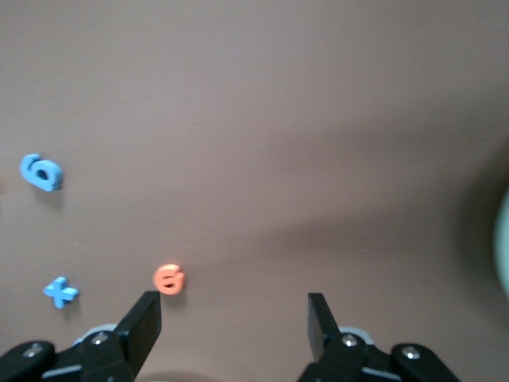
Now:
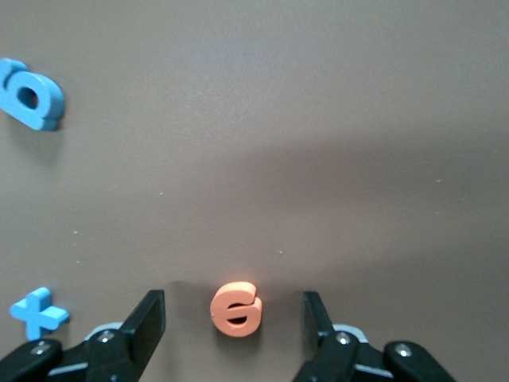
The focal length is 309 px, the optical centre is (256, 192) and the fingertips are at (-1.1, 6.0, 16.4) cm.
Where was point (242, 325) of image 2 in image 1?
[172, 288]
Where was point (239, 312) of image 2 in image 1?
[169, 281]
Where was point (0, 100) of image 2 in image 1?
[27, 177]
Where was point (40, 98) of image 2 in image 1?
[49, 174]
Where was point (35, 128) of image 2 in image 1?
[48, 190]
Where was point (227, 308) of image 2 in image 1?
[162, 279]
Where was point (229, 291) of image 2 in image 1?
[161, 270]
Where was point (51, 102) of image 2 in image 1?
[55, 176]
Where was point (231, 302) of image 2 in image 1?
[163, 276]
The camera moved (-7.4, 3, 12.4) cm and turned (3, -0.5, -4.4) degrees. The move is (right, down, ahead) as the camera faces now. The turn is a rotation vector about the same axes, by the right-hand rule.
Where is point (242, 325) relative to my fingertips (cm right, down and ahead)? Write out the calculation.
Match in image 1: (172, 288)
Lens distortion: small
Without the rotation = (172, 288) rotated by (-3, 0.5, 4.4) degrees = (166, 299)
Parallax in x = 166 - 242 = -76 px
Pixels from centre = 166 - 256 = -90 px
Depth = (focal length · move right - pixels from centre · move ahead) / parallax = (309 · (-7.4) - (-90) · 12.4) / (-76) = (-2286.6 - (-1116)) / (-76) = -1170.6 / (-76) = 15.4 cm
Right of the camera = (x - centre x) · depth / focal length = (242 - 256) · 15.4 / 309 = -0.7 cm
Down from the camera = (y - centre y) · depth / focal length = (325 - 192) · 15.4 / 309 = 6.6 cm
Offset = (right, down, depth) - fingertips = (-0.7, 6.6, 15.4) - (-1.1, 6.0, 16.4) = (0.4, 0.6, -1.0) cm
Would the fingertips close on that exact spot? yes
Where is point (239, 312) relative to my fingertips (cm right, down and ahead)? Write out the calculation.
Match in image 1: (169, 281)
Lens distortion: small
Without the rotation = (169, 281) rotated by (-3, 0.5, 4.4) degrees = (163, 292)
Parallax in x = 163 - 239 = -76 px
Pixels from centre = 163 - 256 = -93 px
Depth = (focal length · move right - pixels from centre · move ahead) / parallax = (309 · (-7.4) - (-93) · 12.4) / (-76) = (-2286.6 - (-1153.2)) / (-76) = -1133.4 / (-76) = 14.9 cm
Right of the camera = (x - centre x) · depth / focal length = (239 - 256) · 14.9 / 309 = -0.8 cm
Down from the camera = (y - centre y) · depth / focal length = (312 - 192) · 14.9 / 309 = 5.8 cm
Offset = (right, down, depth) - fingertips = (-0.8, 5.8, 14.9) - (-1.1, 6.0, 16.4) = (0.3, -0.2, -1.5) cm
Would the fingertips close on that exact spot? yes
